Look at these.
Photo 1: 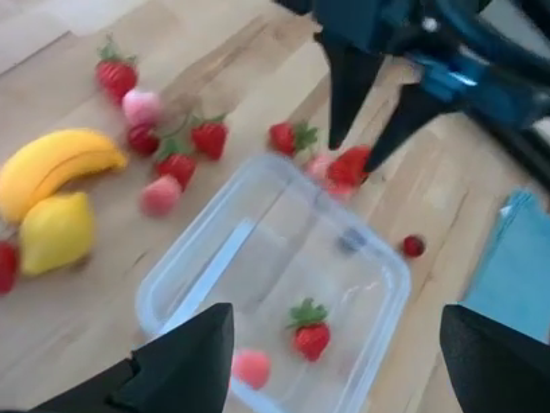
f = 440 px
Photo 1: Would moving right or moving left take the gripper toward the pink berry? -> Left.
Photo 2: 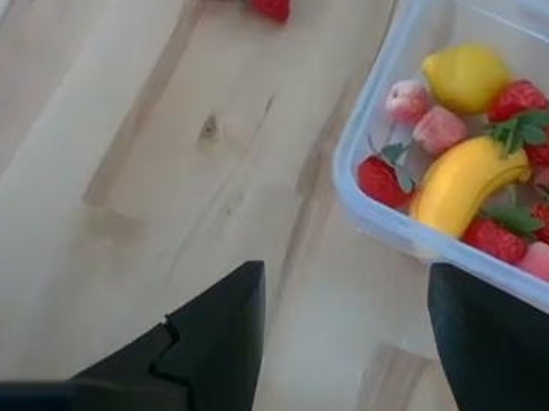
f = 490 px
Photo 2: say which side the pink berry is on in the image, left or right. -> Right.
